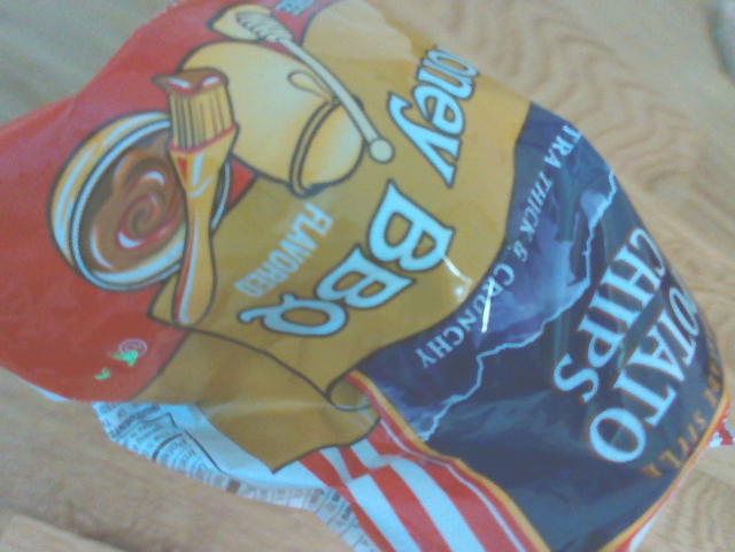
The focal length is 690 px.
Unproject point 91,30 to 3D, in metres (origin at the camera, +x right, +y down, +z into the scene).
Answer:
(-0.088, -0.076, 0.223)

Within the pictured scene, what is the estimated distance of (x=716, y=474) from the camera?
0.992ft

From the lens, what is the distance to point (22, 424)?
0.189 metres

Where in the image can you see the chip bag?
(379, 289)

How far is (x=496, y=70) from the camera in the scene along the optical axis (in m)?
0.300

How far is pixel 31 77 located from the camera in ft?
0.694

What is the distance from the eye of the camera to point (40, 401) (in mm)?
192

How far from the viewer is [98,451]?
0.197 metres

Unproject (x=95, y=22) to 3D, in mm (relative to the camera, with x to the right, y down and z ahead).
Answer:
(-87, -79, 224)

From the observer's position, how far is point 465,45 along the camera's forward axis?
0.294 meters

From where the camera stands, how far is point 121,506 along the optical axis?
19.7cm
